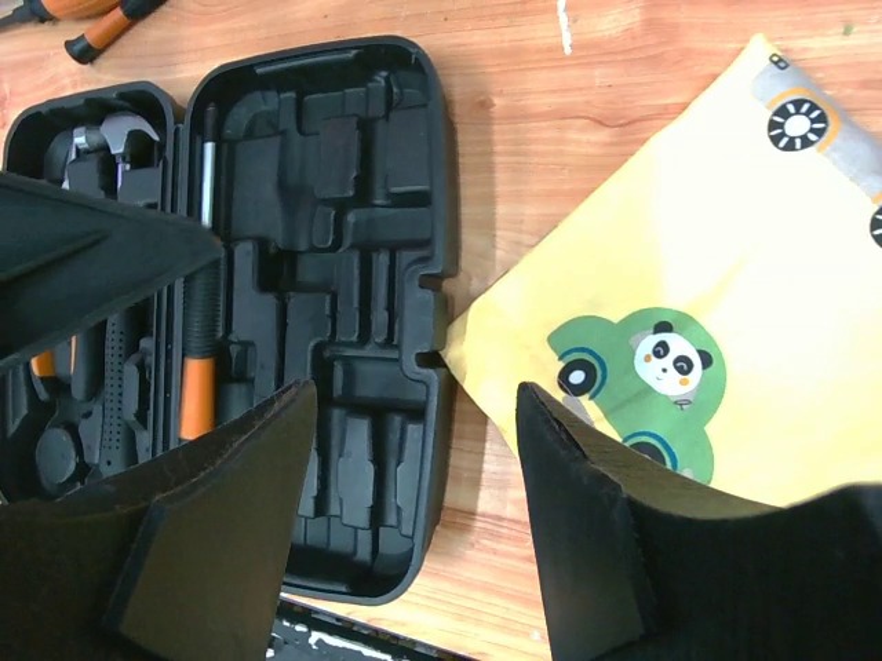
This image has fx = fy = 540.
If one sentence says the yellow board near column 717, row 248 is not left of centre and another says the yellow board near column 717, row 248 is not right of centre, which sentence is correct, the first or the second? the first
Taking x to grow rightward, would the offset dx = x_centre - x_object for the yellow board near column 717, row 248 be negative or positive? negative
